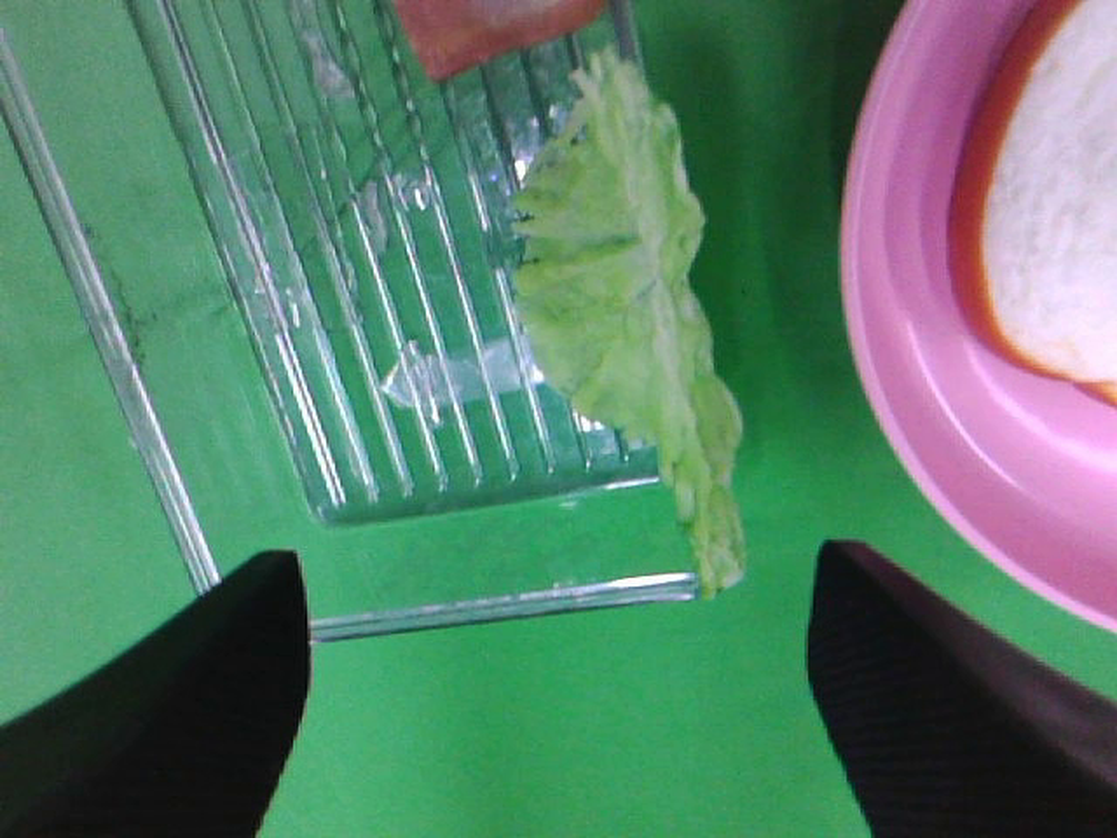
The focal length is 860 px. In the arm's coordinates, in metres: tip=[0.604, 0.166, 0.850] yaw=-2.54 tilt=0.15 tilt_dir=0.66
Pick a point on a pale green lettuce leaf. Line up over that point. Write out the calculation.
Pale green lettuce leaf: pixel (611, 313)
Spot straight below the gripper: (610, 352)
Gap right in the picture ≈ 0.000 m
Gap up in the picture ≈ 0.010 m
Picture right, in the arm's axes = (cos(yaw), sin(yaw)) = (cos(-2.54), sin(-2.54)) = (-0.824, -0.566)
Picture up, in the arm's axes = (-sin(yaw), cos(yaw)) = (0.566, -0.824)
Move = gap right × picture right + gap up × picture up = 0.000 × (-0.824, -0.566) + 0.010 × (0.566, -0.824) = (0.006, -0.008) m
New position = tip + move = (0.604, 0.166) + (0.006, -0.008) = (0.610, 0.158) m
Length of the move = √(0.006² + (-0.008)²) = 0.010 m
Lined up already (within 0.02 m)? 0.010 < 0.02, so yes
